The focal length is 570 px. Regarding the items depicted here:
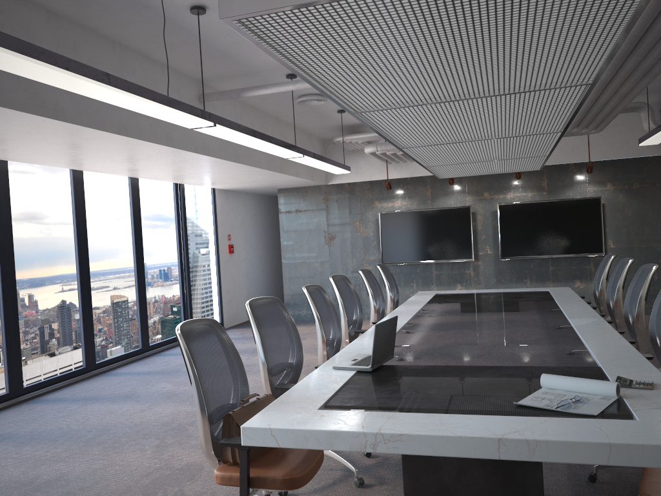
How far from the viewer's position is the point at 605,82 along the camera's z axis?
5173 millimetres

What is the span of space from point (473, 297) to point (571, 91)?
12.4 ft

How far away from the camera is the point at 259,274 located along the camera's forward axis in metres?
12.1

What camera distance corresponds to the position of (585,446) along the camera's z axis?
211 cm

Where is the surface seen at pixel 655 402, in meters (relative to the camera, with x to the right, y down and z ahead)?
(1.43, 0.68, 2.51)

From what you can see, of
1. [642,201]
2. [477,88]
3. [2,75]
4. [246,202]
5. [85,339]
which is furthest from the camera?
[246,202]

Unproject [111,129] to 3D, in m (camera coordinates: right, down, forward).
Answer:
(-1.84, -1.00, 4.83)

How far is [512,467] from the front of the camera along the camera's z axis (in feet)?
8.37

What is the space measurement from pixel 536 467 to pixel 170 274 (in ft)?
24.2

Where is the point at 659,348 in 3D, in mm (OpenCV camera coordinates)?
(2351, 717, 4092)

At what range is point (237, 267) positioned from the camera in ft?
36.3

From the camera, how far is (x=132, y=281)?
26.6ft

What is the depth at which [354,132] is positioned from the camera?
999 centimetres

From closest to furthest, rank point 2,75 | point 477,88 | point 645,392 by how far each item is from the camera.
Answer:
point 645,392 < point 477,88 < point 2,75

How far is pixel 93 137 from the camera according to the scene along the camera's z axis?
4.97 metres

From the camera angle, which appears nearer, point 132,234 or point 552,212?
point 132,234

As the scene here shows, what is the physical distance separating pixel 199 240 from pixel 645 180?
737 cm

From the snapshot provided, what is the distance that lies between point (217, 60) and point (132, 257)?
3628 millimetres

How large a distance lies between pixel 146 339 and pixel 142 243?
4.56ft

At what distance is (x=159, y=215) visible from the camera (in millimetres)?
8819

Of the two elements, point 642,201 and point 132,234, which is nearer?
point 132,234

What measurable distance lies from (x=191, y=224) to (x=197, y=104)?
368cm

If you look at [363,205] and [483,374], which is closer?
[483,374]
